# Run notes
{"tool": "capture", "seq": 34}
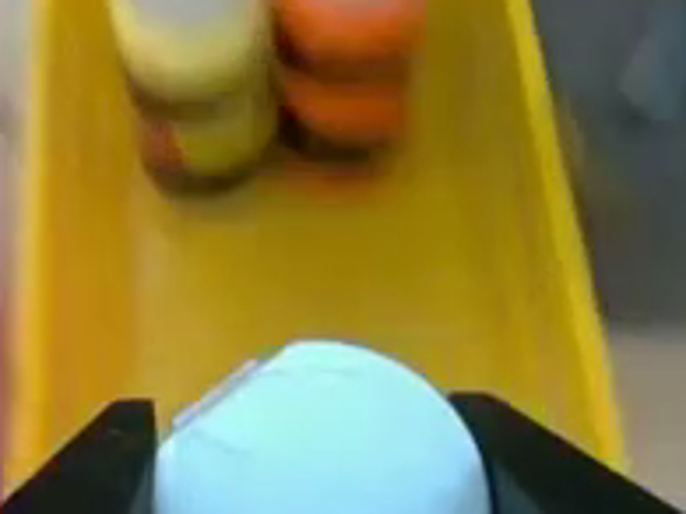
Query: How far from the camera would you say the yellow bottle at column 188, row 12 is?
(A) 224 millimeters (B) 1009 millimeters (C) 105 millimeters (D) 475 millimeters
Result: A
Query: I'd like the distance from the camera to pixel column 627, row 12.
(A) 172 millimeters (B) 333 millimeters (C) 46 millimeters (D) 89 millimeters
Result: B
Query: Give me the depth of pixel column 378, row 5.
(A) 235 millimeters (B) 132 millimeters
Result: A
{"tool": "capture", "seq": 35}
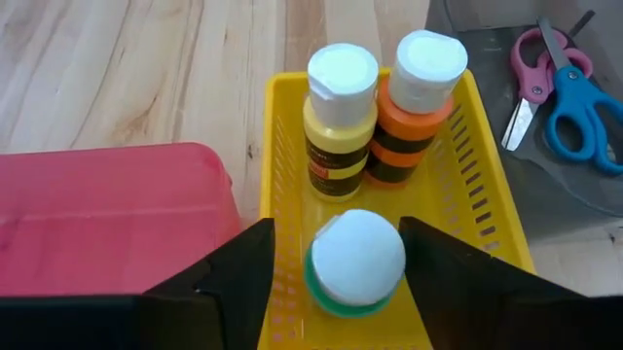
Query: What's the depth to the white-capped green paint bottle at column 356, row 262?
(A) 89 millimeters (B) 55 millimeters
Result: A
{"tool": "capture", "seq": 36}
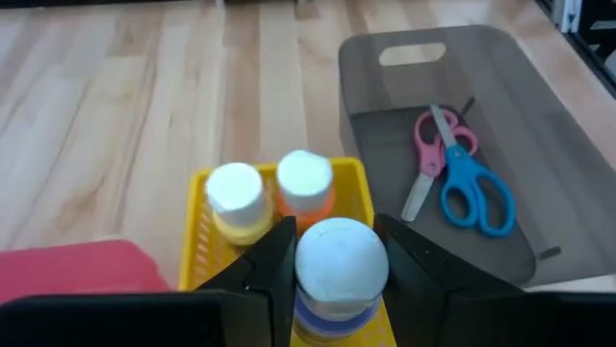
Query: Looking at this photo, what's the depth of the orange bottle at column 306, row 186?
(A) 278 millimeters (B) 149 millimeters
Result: B
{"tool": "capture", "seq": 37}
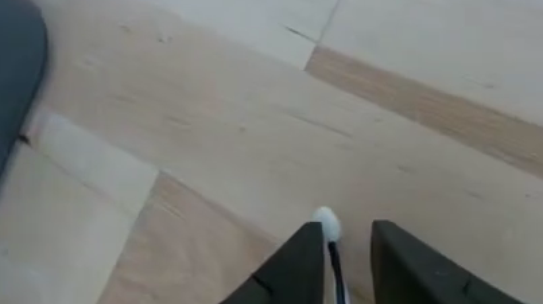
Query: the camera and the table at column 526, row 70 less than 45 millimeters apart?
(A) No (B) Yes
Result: A
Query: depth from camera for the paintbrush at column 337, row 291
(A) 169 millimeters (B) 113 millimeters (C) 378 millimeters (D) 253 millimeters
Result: B
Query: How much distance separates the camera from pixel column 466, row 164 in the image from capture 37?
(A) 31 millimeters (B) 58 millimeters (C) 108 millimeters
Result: C
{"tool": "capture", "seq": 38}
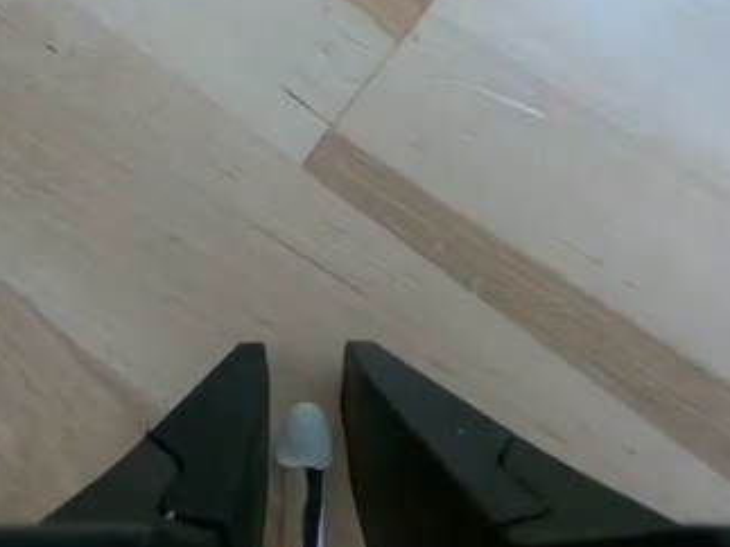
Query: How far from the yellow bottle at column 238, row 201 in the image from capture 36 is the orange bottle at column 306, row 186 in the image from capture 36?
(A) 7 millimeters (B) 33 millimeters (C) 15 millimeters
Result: B
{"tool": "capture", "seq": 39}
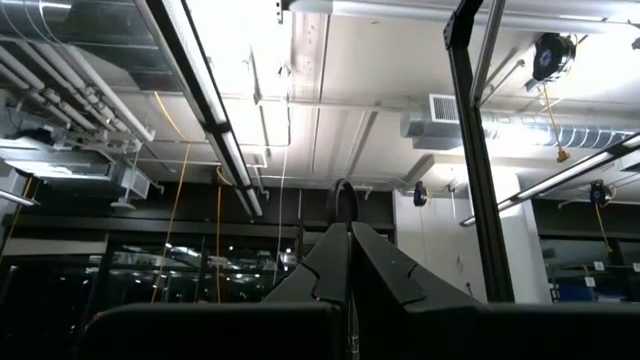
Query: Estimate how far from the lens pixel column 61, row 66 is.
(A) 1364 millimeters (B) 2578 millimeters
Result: B
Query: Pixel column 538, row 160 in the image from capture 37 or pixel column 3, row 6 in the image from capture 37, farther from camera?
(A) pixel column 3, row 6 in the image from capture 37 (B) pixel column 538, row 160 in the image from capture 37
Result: A
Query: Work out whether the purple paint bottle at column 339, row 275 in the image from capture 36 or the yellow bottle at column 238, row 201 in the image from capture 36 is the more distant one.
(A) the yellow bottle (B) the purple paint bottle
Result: A
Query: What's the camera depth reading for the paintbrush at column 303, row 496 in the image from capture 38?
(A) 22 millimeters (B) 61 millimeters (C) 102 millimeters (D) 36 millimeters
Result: C
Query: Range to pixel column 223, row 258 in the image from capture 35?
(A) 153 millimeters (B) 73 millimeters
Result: B
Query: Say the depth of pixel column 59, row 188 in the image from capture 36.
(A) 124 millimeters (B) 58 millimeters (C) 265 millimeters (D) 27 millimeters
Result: C
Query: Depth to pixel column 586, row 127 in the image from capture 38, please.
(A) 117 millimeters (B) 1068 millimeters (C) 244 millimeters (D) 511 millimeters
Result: A
